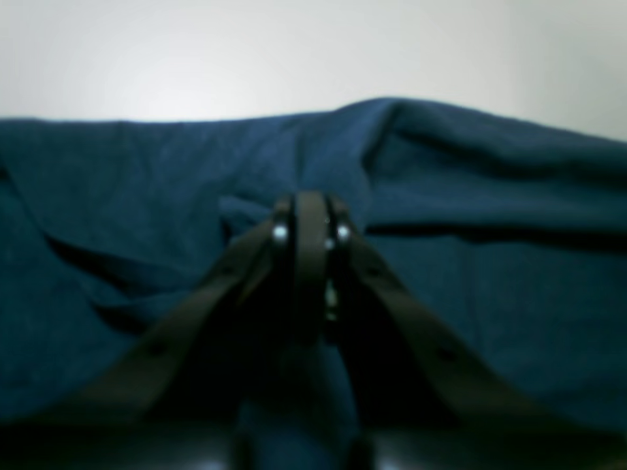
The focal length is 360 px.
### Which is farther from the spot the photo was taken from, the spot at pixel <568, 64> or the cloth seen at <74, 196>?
The spot at pixel <568, 64> is further away.

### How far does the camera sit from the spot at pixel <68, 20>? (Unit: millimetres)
161 millimetres.

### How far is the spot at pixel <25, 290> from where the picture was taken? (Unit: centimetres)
Depth: 12.6 centimetres.

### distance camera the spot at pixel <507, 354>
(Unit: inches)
Looks like 6.2 inches.

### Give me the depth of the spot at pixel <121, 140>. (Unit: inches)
I'd estimate 5.9 inches.

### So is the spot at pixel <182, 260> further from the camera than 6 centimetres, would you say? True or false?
True

